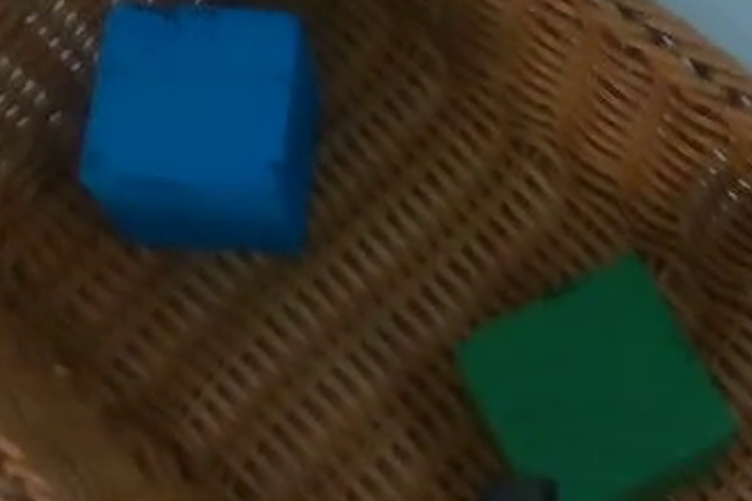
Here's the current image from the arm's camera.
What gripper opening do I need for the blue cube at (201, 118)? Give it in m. Close to 0.059 m.
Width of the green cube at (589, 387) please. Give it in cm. Something like 4.9 cm.
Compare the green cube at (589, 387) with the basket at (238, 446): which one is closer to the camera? The green cube sits closer.
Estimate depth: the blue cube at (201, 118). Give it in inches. Roughly 13.7 in from the viewpoint.
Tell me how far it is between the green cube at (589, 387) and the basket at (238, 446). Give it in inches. I'd say 4.1 in.
